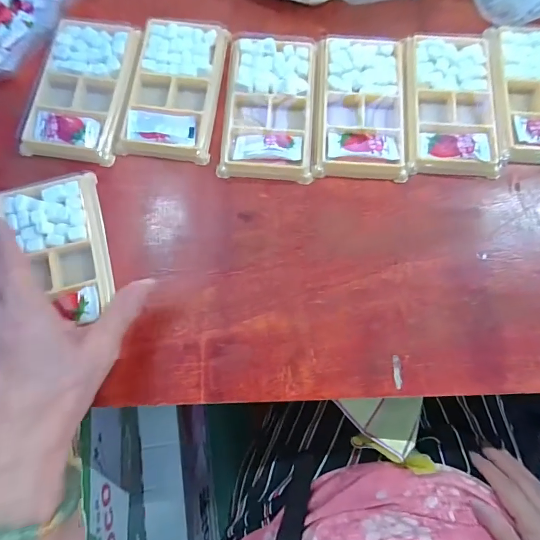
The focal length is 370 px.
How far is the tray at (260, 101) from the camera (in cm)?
32.4
